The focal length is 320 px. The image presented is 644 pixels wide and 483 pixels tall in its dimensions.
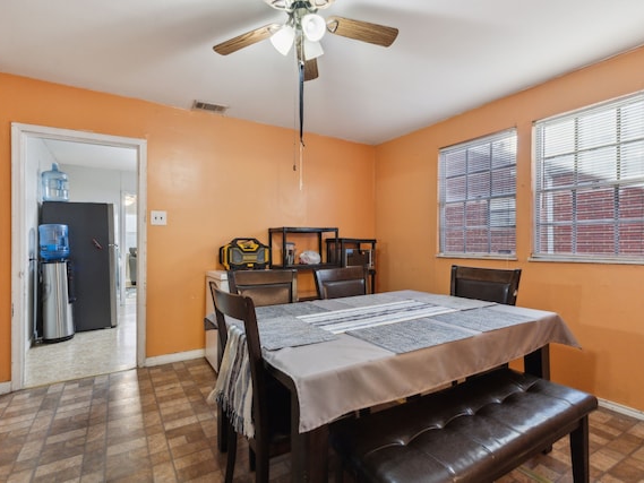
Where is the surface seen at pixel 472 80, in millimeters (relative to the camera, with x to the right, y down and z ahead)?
(1195, -1282, 2636)

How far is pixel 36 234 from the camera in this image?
365 centimetres

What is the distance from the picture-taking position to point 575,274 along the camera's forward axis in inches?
97.6

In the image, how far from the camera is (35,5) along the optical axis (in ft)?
5.60

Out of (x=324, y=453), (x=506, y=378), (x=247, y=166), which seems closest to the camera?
(x=324, y=453)

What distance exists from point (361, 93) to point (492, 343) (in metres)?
2.25

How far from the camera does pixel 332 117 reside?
336 cm

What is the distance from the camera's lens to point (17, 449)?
174cm

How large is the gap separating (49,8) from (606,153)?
143 inches

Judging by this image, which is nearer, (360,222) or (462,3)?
(462,3)

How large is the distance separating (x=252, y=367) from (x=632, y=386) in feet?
8.44

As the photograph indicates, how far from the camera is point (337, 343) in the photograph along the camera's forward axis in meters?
1.28

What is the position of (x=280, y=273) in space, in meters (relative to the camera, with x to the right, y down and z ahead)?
(-0.28, 0.21, 2.14)

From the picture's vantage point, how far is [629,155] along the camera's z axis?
2.27 meters

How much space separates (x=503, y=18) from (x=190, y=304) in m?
3.25

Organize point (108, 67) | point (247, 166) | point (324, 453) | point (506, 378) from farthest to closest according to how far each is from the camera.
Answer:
point (247, 166)
point (108, 67)
point (506, 378)
point (324, 453)

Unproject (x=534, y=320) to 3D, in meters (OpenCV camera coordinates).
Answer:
(1.06, 0.40, 1.66)

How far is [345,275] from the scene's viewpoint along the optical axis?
8.15ft

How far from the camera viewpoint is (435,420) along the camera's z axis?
129cm

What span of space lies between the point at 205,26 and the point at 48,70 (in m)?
1.42

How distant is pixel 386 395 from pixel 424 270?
2.71 meters

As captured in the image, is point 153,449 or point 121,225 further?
point 121,225

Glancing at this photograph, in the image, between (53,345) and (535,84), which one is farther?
(53,345)
